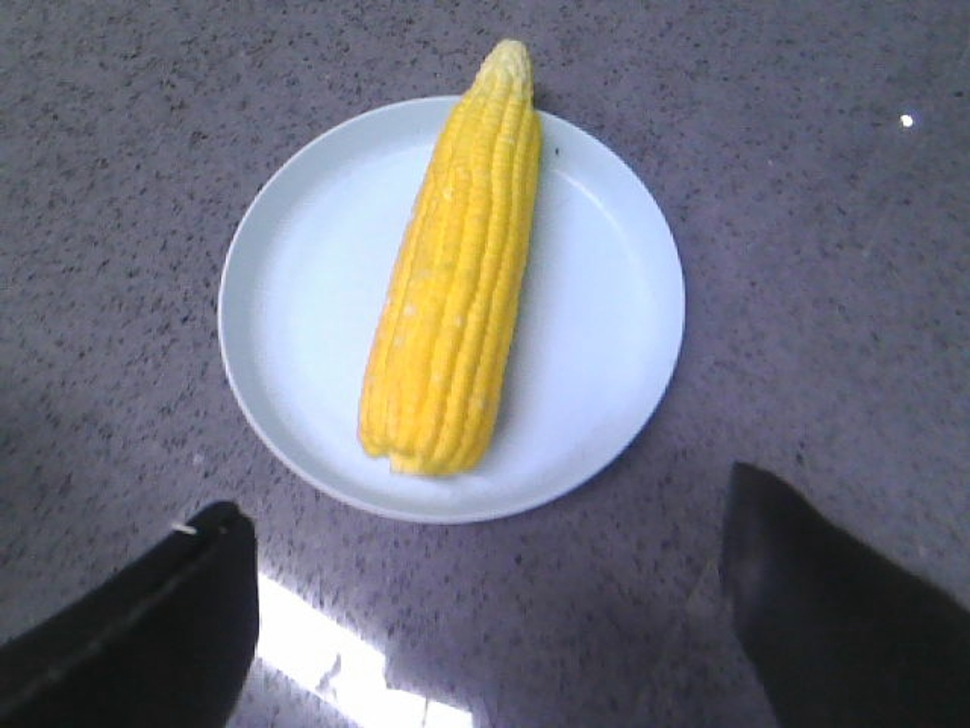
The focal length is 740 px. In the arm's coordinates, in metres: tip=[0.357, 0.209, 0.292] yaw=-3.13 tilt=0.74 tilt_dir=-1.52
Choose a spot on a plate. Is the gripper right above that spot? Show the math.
Plate: pixel (296, 290)
Where the gripper would land: (517, 608)
Gap right in the image ≈ -0.090 m
Gap up in the image ≈ 0.128 m
Image right, in the arm's axes = (cos(yaw), sin(yaw)) = (cos(-3.13), sin(-3.13)) = (-1.000, -0.012)
Image up, in the arm's axes = (-sin(yaw), cos(yaw)) = (0.012, -1.000)
Move = gap right × image right + gap up × image up = -0.090 × (-1.000, -0.012) + 0.128 × (0.012, -1.000) = (0.092, -0.127) m
New position = tip + move = (0.357, 0.209) + (0.092, -0.127) = (0.449, 0.082) m
Length of the move = √(0.092² + (-0.127)²) = 0.157 m
Lined up (within 0.02 m)? 0.157 ≥ 0.02, so no
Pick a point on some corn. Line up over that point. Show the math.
Corn: pixel (452, 290)
Where the gripper would land: (517, 608)
Gap right in the image ≈ -0.019 m
Gap up in the image ≈ 0.105 m
Image right, in the arm's axes = (cos(yaw), sin(yaw)) = (cos(-3.13), sin(-3.13)) = (-1.000, -0.012)
Image up, in the arm's axes = (-sin(yaw), cos(yaw)) = (0.012, -1.000)
Move = gap right × image right + gap up × image up = -0.019 × (-1.000, -0.012) + 0.105 × (0.012, -1.000) = (0.020, -0.105) m
New position = tip + move = (0.357, 0.209) + (0.020, -0.105) = (0.377, 0.104) m
Length of the move = √(0.020² + (-0.105)²) = 0.107 m
Lined up before the move (within 0.02 m)? 0.107 ≥ 0.02, so no
